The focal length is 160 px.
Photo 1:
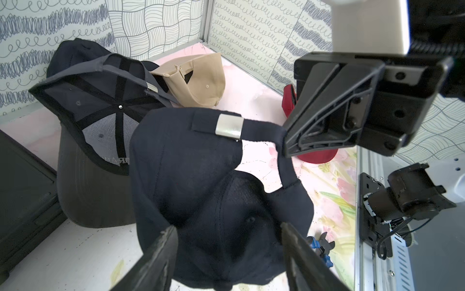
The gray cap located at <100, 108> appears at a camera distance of 13 inches.
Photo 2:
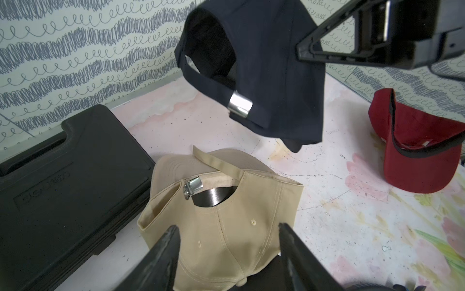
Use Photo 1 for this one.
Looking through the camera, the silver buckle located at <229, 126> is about 4 inches away.
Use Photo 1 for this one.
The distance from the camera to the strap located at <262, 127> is 5 inches.
